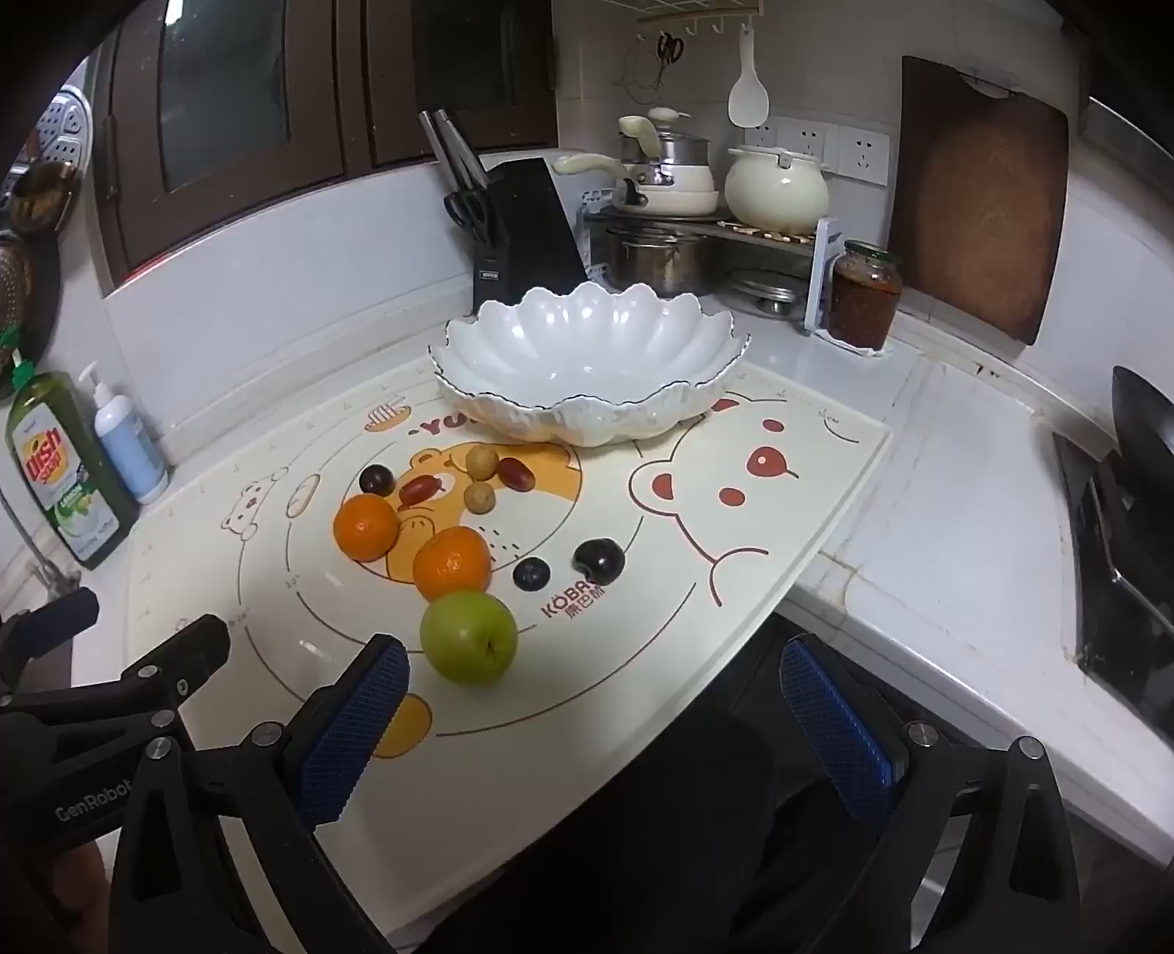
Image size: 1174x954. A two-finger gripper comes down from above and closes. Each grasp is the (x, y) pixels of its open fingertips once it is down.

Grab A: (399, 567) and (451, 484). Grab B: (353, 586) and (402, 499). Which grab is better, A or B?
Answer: B

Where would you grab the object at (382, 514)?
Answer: [[331, 562], [412, 517]]

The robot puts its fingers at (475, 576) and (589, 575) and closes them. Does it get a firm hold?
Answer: No

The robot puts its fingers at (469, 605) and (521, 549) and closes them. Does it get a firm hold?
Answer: No

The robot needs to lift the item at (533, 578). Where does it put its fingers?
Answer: [[515, 605], [548, 553]]

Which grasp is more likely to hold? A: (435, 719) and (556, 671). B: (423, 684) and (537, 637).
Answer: B

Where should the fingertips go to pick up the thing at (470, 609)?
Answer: [[417, 679], [534, 622]]

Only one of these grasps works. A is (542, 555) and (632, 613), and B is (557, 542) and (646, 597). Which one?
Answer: B

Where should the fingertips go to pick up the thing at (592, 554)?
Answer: [[572, 594], [630, 545]]

